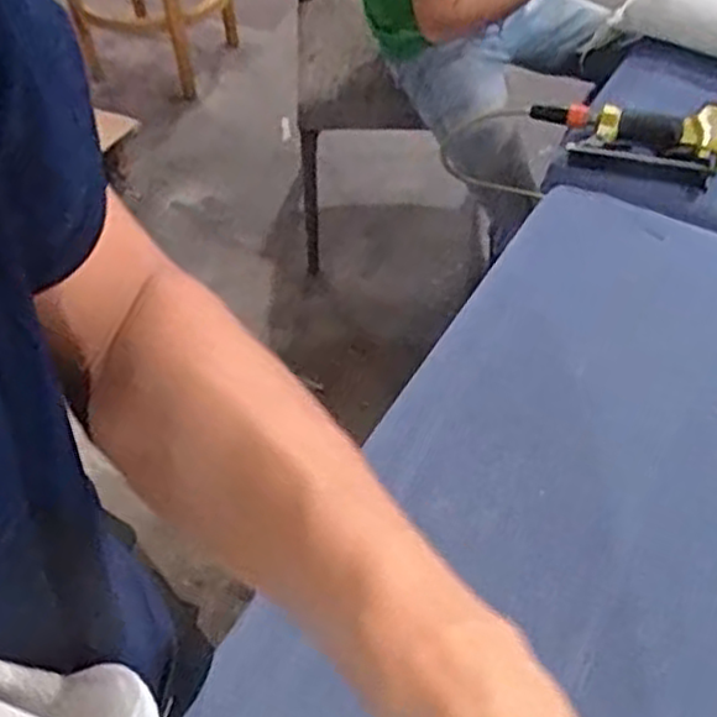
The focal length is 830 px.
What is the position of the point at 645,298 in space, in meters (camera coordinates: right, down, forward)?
(0.343, -0.071, 0.973)

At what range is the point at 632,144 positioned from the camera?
106.9 centimetres

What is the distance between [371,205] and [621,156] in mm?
1241

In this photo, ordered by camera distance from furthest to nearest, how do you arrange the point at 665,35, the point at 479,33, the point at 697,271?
the point at 479,33 → the point at 665,35 → the point at 697,271

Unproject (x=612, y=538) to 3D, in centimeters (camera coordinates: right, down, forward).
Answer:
(24.4, 17.2, 76.0)

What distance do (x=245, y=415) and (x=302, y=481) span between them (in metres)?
0.046

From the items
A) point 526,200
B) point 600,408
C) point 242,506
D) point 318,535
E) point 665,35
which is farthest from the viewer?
point 526,200

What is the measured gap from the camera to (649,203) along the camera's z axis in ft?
3.453

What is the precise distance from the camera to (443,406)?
2.853 feet

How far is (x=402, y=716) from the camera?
20.9 centimetres

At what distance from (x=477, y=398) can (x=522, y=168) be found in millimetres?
850

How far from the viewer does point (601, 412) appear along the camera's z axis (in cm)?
85.3

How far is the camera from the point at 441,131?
1.610 metres

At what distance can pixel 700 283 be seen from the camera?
0.962m

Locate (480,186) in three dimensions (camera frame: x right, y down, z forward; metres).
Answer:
(0.223, -0.306, 1.529)

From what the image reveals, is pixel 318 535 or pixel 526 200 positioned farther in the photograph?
pixel 526 200

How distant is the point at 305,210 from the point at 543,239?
3.856ft

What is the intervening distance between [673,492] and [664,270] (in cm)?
33.0

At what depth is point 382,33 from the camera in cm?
177.8

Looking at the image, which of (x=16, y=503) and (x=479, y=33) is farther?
(x=479, y=33)

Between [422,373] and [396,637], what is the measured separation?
2.202 ft

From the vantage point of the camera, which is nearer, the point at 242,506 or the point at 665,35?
the point at 242,506

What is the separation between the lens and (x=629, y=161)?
1069 millimetres
